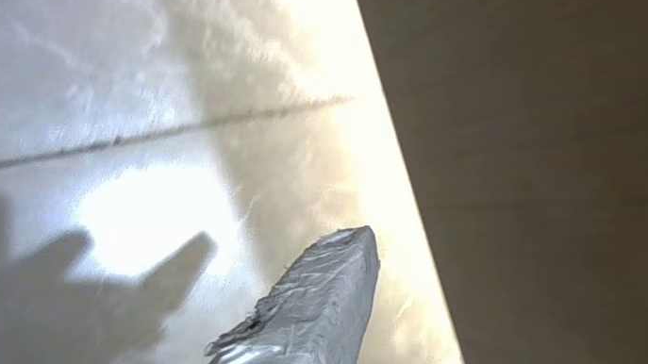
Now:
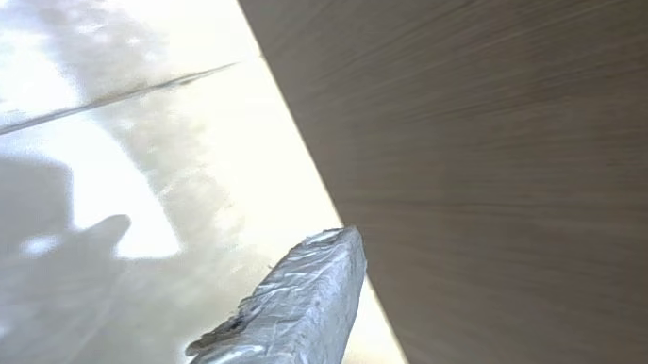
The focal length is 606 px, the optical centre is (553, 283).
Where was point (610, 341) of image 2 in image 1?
[634, 302]
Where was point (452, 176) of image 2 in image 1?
[537, 193]
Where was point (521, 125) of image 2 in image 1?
[593, 163]
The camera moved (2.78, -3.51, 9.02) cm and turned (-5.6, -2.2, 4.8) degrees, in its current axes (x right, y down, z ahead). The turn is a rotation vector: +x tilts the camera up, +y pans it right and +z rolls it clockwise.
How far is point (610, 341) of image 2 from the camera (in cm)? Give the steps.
Match in image 1: (634, 302)
Lens distortion: small
Corrected for the turn = (634, 302) rotated by (5.6, 2.2, -4.8) degrees = (657, 235)
Disparity in y = 235 - 341 = -106 px
Pixels from centre = 235 - 283 = -48 px
Depth = (focal length · move down - pixels from centre · move ahead) / disparity = (606 · (-3.51) - (-48) · 9.02) / (-106) = (-2127.06 - (-432.96)) / (-106) = -1694.1 / (-106) = 16.0 cm
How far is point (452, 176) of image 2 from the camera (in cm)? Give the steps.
Match in image 1: (537, 193)
Lens distortion: small
Corrected for the turn = (537, 193) rotated by (5.6, 2.2, -4.8) degrees = (550, 132)
Disparity in x = 550 - 452 = 98 px
Pixels from centre = 550 - 553 = -3 px
Depth = (focal length · move right - pixels from centre · move ahead) / disparity = (606 · 2.78 - (-3) · 9.02) / 98 = (1684.68 - (-27.06)) / 98 = 1711.74 / 98 = 17.5 cm
